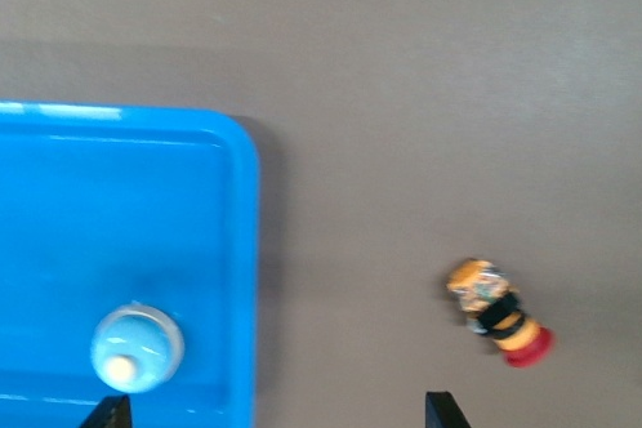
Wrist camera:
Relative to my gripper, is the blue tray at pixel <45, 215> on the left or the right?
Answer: left
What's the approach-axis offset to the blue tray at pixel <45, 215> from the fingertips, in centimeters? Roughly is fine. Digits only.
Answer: 22
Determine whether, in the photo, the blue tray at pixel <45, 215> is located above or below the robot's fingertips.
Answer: above
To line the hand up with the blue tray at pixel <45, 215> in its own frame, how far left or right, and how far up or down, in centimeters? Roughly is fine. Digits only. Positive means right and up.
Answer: (-19, 4)
